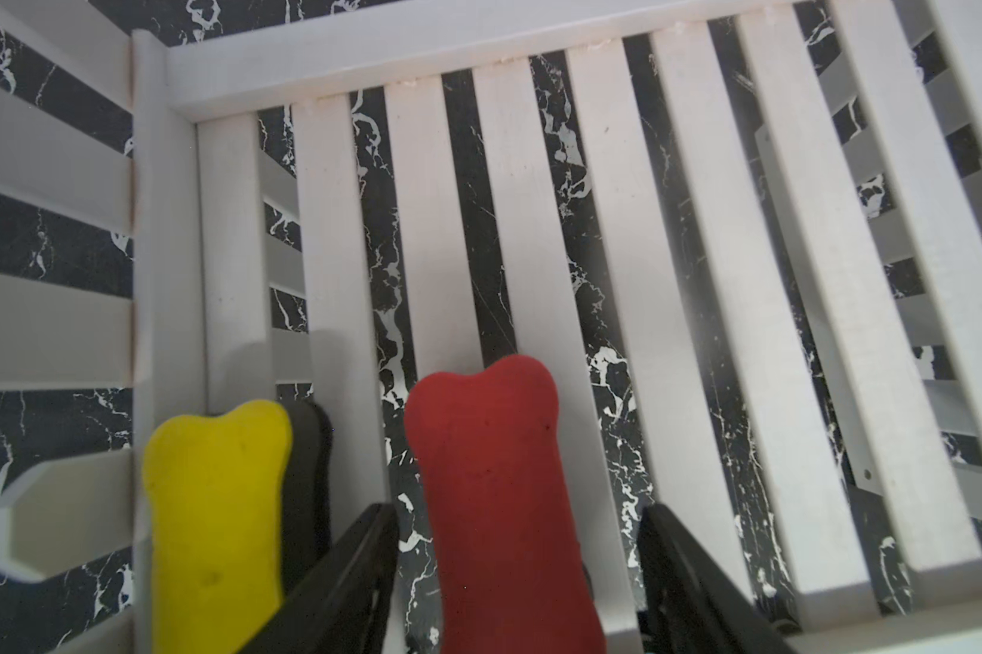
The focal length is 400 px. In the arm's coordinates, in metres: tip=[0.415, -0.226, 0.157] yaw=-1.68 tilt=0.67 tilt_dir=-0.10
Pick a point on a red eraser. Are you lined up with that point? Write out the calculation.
Red eraser: pixel (519, 614)
Spot straight below the gripper: (521, 525)
Gap right in the picture ≈ 0.001 m
Gap up in the picture ≈ -0.014 m
Picture right, in the arm's axes = (cos(yaw), sin(yaw)) = (cos(-1.68), sin(-1.68)) = (-0.109, -0.994)
Picture up, in the arm's axes = (-sin(yaw), cos(yaw)) = (0.994, -0.109)
Move = gap right * picture right + gap up * picture up = 0.001 * (-0.109, -0.994) + (-0.014) * (0.994, -0.109) = (-0.014, 0.001) m
New position = tip + move = (0.415, -0.226) + (-0.014, 0.001) = (0.401, -0.225) m
Distance to move = sqrt((-0.014)^2 + 0.001^2) = 0.014 m
Lined up (within 0.02 m)? 0.014 < 0.02, so yes
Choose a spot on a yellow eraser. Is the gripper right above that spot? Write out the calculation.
Yellow eraser: pixel (212, 460)
Spot straight below the gripper: (521, 525)
Gap right in the picture ≈ -0.074 m
Gap up in the picture ≈ 0.014 m
Picture right, in the arm's axes = (cos(yaw), sin(yaw)) = (cos(-1.68), sin(-1.68)) = (-0.109, -0.994)
Picture up, in the arm's axes = (-sin(yaw), cos(yaw)) = (0.994, -0.109)
Move = gap right * picture right + gap up * picture up = -0.074 * (-0.109, -0.994) + 0.014 * (0.994, -0.109) = (0.022, 0.072) m
New position = tip + move = (0.415, -0.226) + (0.022, 0.072) = (0.437, -0.154) m
Distance to move = sqrt(0.022^2 + 0.072^2) = 0.075 m
Lined up (within 0.02 m)? 0.075 >= 0.02, so no
